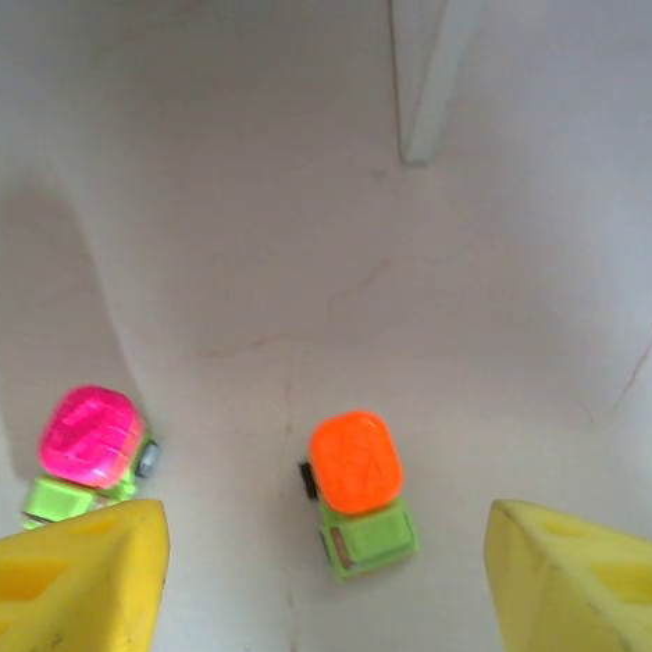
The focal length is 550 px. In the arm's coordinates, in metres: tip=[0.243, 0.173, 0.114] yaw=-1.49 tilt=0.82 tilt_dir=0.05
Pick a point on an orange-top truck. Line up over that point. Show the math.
Orange-top truck: at (359, 490)
Spot straight below the gripper: (318, 531)
Error right in the picture ≈ 0.012 m
Error up in the picture ≈ 0.011 m
Picture right, in the arm's axes = (cos(yaw), sin(yaw)) = (cos(-1.49), sin(-1.49)) = (0.081, -0.997)
Picture up, in the arm's axes = (-sin(yaw), cos(yaw)) = (0.997, 0.081)
Move = error right × picture right + error up × picture up = 0.012 × (0.081, -0.997) + 0.011 × (0.997, 0.081) = (0.012, -0.011) m
New position = tip + move = (0.243, 0.173) + (0.012, -0.011) = (0.255, 0.162) m
Distance to move = √(0.012² + (-0.011)²) = 0.016 m
Already lined up (within 0.02 m)? 0.016 < 0.02, so yes
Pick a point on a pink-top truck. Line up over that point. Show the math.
Pink-top truck: at (92, 448)
Spot straight below the gripper: (318, 531)
Error right in the picture ≈ -0.067 m
Error up in the picture ≈ 0.023 m
Picture right, in the arm's axes = (cos(yaw), sin(yaw)) = (cos(-1.49), sin(-1.49)) = (0.081, -0.997)
Picture up, in the arm's axes = (-sin(yaw), cos(yaw)) = (0.997, 0.081)
Move = error right × picture right + error up × picture up = -0.067 × (0.081, -0.997) + 0.023 × (0.997, 0.081) = (0.018, 0.069) m
New position = tip + move = (0.243, 0.173) + (0.018, 0.069) = (0.261, 0.242) m
Distance to move = √(0.018² + 0.069²) = 0.071 m
Already lined up (within 0.02 m)? 0.071 ≥ 0.02, so no
